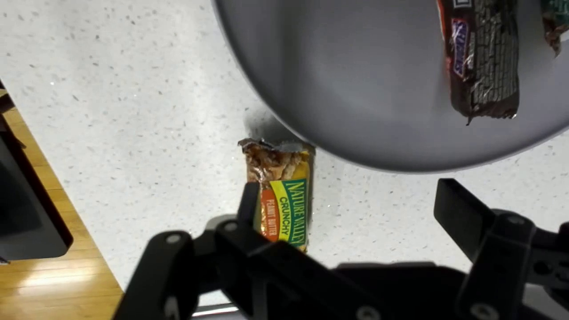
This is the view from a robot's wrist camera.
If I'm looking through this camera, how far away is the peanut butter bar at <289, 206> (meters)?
It's about 0.227m away.

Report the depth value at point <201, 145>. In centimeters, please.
Around 22.9cm.

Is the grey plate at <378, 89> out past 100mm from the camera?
Yep

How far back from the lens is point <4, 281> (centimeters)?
That's 163.5cm.

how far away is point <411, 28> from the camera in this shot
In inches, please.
Maybe 7.4in.

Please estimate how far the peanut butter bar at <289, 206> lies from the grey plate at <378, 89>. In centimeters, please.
Estimated: 9.8cm.

